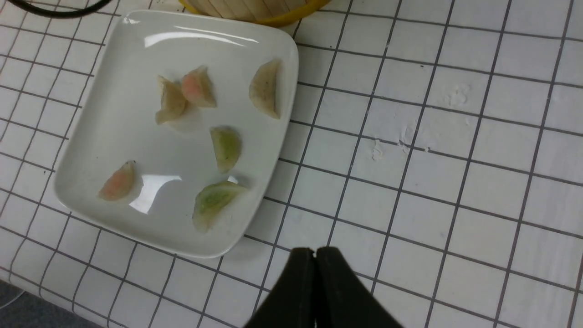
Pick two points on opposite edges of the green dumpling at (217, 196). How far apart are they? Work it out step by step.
Actual span ~ 5.2 cm
Opposite edges: (193, 222), (231, 182)
Apparent span = sqrt((231 - 193)**2 + (222 - 182)**2) = 55 px
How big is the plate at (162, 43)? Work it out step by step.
Actual span ~ 24.1 cm
Opposite edges: (138, 240), (225, 19)
Apparent span = sqrt((225 - 138)**2 + (240 - 19)**2) = 238 px
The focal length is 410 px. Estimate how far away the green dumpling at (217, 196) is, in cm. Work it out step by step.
Depth = focal length * actual span / apparent span = 410 * 5.2 / 55 = 38.8 cm
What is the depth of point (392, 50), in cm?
39.0
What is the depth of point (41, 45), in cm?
52.7
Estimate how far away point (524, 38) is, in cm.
35.7
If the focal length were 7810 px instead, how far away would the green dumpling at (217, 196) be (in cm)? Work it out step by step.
Depth = focal length * actual span / apparent span = 7810 * 5.2 / 55 = 738.4 cm
